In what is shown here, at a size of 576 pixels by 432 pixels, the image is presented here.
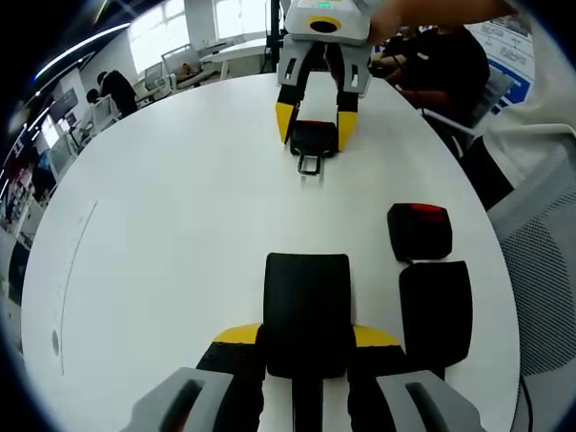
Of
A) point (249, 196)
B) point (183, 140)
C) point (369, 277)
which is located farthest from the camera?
point (183, 140)

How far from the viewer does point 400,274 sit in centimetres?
12.6

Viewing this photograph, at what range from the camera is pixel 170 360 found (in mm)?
103

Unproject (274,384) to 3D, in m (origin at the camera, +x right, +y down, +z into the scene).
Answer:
(-0.012, 0.110, 0.098)

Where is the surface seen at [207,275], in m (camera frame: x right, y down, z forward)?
(-0.064, 0.045, 0.145)

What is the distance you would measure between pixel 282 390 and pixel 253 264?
0.313ft

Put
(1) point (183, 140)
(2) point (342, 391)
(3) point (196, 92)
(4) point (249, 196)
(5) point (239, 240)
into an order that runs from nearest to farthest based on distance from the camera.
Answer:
(2) point (342, 391) < (5) point (239, 240) < (4) point (249, 196) < (1) point (183, 140) < (3) point (196, 92)

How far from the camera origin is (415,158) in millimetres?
214

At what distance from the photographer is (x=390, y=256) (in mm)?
144

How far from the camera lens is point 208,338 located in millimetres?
116

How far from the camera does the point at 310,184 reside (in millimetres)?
193

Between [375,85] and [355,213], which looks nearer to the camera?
[355,213]

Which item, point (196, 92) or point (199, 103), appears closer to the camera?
point (199, 103)

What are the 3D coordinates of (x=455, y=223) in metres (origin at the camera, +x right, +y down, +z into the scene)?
(0.171, 0.005, 0.155)

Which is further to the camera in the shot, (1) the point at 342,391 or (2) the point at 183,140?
(2) the point at 183,140

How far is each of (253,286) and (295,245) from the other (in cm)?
4.5

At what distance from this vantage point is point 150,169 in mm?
241

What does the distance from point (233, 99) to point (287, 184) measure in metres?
0.281

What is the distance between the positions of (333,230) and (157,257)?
0.161 metres

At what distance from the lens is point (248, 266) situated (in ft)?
0.486

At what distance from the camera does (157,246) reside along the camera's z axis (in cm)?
16.4

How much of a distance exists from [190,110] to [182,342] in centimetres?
42.0

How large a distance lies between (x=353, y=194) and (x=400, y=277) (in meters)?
0.090
